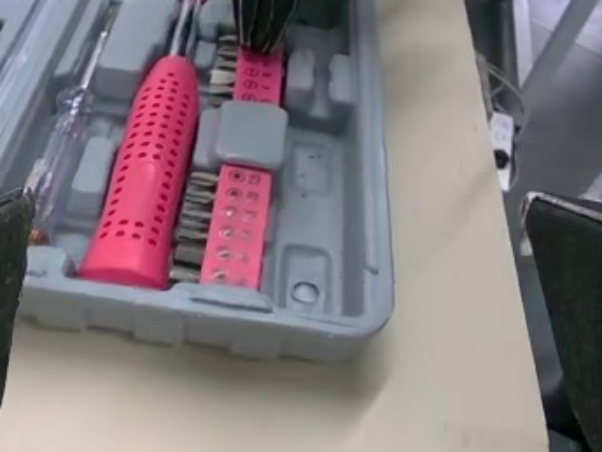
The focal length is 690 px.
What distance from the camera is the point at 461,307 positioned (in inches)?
7.87

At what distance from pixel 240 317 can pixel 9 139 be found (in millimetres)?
85

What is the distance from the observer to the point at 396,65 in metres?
0.291

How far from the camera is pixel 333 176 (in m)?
0.223

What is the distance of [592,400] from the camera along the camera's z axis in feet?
0.277

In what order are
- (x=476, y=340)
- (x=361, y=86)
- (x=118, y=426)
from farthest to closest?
(x=361, y=86)
(x=476, y=340)
(x=118, y=426)

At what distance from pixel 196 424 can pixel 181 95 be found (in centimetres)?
11.0

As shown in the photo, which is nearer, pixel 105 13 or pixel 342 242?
pixel 342 242

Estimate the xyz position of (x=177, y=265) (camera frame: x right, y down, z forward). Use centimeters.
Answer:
(-3.3, 1.0, 17.9)

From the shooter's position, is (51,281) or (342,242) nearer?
(51,281)

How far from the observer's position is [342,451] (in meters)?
0.159

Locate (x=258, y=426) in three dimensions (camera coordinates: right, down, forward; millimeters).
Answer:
(-10, 47, 159)

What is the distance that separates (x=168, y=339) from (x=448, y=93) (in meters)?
0.167

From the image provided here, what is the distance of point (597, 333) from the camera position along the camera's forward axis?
8.4cm

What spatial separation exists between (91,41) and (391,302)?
14.5 cm

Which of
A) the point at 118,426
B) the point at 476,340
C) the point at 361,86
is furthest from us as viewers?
the point at 361,86

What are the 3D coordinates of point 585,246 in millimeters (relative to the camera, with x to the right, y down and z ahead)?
(35, 3, 88)

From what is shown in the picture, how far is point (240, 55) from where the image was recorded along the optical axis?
247mm

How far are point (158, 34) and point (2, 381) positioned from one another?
0.605 ft

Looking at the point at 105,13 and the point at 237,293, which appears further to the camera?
the point at 105,13

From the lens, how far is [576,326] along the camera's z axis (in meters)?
0.089

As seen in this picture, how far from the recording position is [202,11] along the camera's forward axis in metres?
0.264

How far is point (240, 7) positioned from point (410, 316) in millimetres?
122
